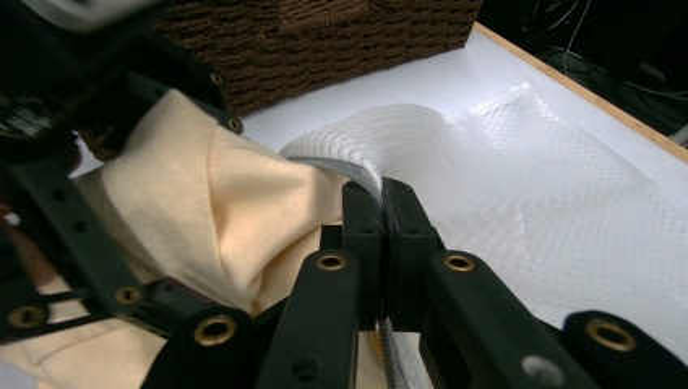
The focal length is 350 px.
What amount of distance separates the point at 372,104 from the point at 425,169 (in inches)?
3.64

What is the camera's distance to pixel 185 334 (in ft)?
0.185

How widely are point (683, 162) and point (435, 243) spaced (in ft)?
1.145

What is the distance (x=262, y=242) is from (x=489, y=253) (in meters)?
0.169

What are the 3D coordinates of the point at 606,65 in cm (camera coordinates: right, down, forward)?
(109.9, -53.9, 146.3)

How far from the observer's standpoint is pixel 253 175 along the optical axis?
118 mm

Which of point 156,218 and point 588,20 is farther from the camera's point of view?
point 588,20

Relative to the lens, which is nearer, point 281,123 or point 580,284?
point 580,284

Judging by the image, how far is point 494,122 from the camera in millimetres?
310

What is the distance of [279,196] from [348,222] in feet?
0.130

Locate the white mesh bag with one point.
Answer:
(518,187)

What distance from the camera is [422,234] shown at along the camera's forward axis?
3.11 inches

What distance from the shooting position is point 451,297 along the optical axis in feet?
0.205

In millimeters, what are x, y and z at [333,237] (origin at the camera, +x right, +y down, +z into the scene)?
(-3, 11, 91)

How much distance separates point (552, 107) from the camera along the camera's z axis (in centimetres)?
33.0

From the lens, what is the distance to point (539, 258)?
0.749 feet

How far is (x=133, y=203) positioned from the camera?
0.404ft
